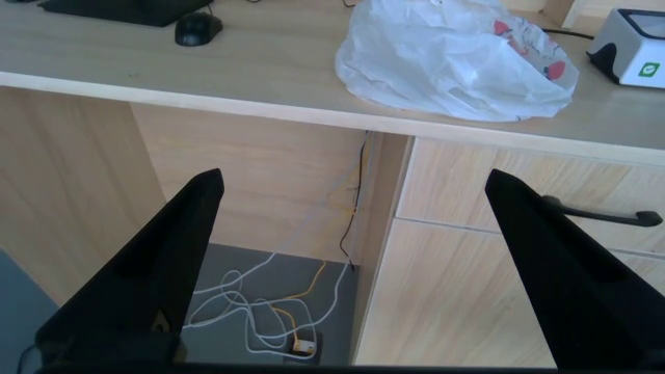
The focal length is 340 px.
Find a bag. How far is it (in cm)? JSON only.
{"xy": [449, 57], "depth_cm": 28.9}
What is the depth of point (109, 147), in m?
0.919
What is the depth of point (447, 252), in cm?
50.2
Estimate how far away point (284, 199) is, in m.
1.151
